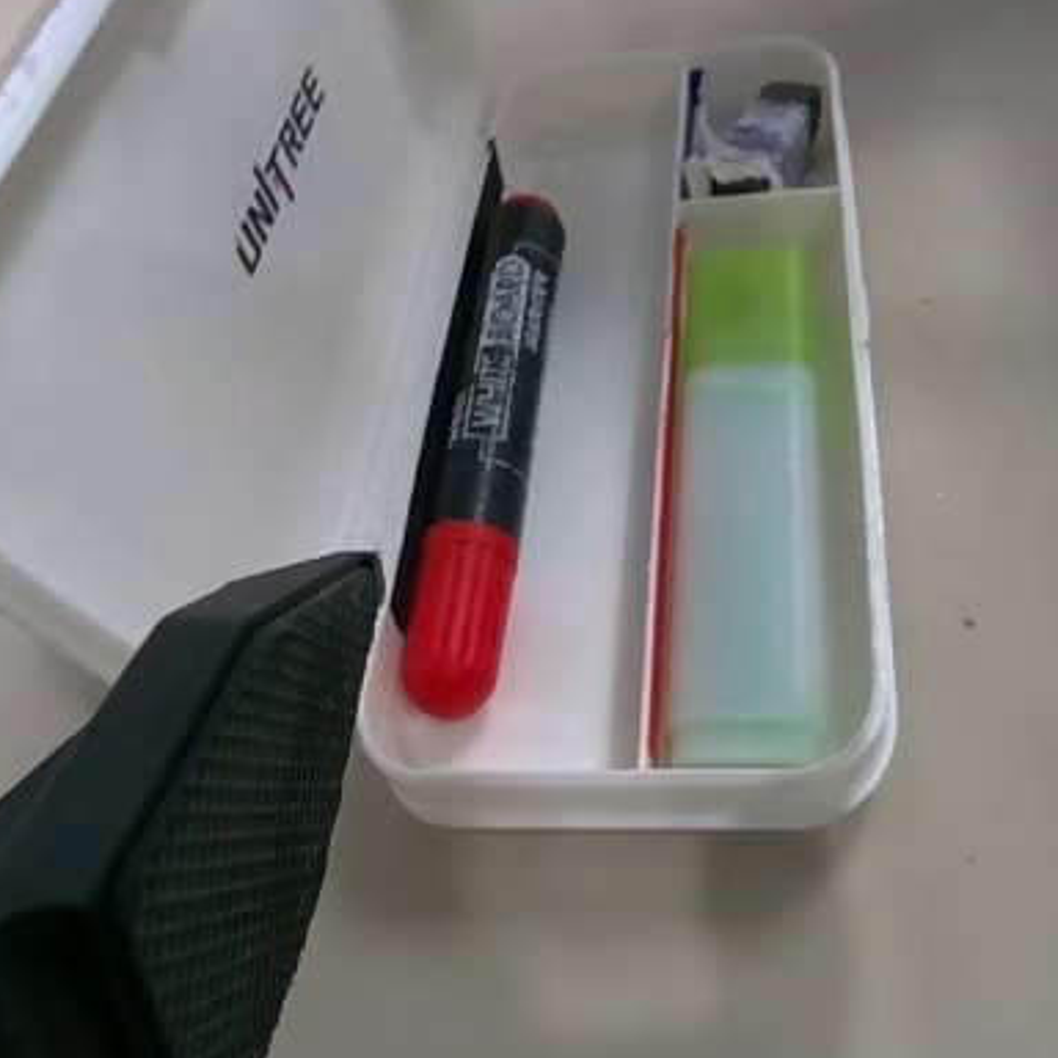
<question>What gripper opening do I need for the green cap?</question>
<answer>2.6 cm</answer>
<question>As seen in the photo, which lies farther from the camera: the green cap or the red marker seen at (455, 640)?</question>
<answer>the green cap</answer>
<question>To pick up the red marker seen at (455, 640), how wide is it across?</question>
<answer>1.5 cm</answer>
